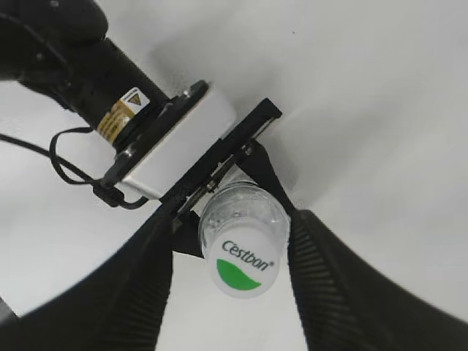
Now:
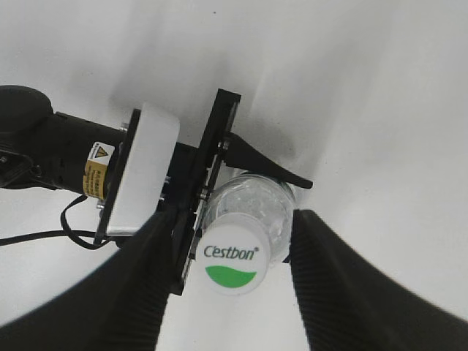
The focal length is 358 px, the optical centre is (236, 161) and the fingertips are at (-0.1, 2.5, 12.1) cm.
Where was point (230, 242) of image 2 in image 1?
[250, 247]
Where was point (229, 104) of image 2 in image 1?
[267, 116]
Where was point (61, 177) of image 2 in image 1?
[83, 102]
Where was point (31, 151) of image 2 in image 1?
[70, 64]
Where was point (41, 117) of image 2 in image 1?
[95, 37]
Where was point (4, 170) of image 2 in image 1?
[35, 67]
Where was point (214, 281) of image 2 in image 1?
[219, 275]
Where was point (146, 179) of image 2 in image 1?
[183, 151]
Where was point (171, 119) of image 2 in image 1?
[231, 110]
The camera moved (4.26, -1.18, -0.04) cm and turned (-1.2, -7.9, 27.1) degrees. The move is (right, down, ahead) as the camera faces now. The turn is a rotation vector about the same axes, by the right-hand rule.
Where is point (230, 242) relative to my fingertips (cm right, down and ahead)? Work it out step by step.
In image 1: (250, 247)
Lens distortion: small
Corrected for the turn = (250, 247) rotated by (1.2, 7.9, -27.1) degrees = (335, 214)
Parallax in x = 335 − 230 = 105 px
Pixels from centre = 335 − 236 = 99 px
Depth = (focal length × move right − pixels from centre × move ahead) ÷ parallax = (358 × 4.26 − 99 × (-0.04)) ÷ 105 = (1525.08 − (-3.96)) ÷ 105 = 1529.04 ÷ 105 = 14.6 cm
Right of the camera = (x − centre x) × depth ÷ focal length = (230 − 236) × 14.6 ÷ 358 = -0.2 cm
Down from the camera = (y − centre y) × depth ÷ focal length = (242 − 161) × 14.6 ÷ 358 = 3.3 cm
From the fingertips = (right, down, depth) − fingertips = (-0.2, 3.3, 14.6) − (-0.1, 2.5, 12.1) = (-0.1, 0.8, 2.5) cm
Would closing now pinch that exact spot? no
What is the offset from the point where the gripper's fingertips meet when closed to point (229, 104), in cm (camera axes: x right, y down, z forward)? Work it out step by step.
In image 1: (267, 116)
Lens distortion: small
Corrected for the turn = (267, 116) rotated by (1.2, 7.9, -27.1) degrees = (290, 87)
Parallax in x = 290 − 229 = 61 px
Pixels from centre = 290 − 236 = 54 px
Depth = (focal length × move right − pixels from centre × move ahead) ÷ parallax = (358 × 4.26 − 54 × (-0.04)) ÷ 61 = (1525.08 − (-2.16)) ÷ 61 = 1527.24 ÷ 61 = 25.0 cm
Right of the camera = (x − centre x) × depth ÷ focal length = (229 − 236) × 25.0 ÷ 358 = -0.5 cm
Down from the camera = (y − centre y) × depth ÷ focal length = (104 − 161) × 25.0 ÷ 358 = -4.0 cm
From the fingertips = (right, down, depth) − fingertips = (-0.5, -4.0, 25.0) − (-0.1, 2.5, 12.1) = (-0.4, -6.5, 12.9) cm
Would closing now pinch that exact spot? no
